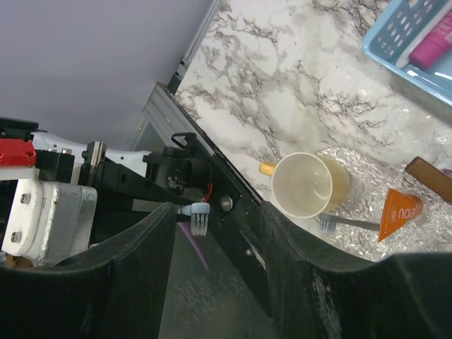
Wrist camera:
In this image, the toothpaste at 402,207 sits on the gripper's right.
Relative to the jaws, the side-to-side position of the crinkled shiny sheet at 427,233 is twenty-five centimetres to the right.
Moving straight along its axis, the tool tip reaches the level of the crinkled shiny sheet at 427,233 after eight centimetres.
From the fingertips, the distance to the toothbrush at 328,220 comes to twelve centimetres.
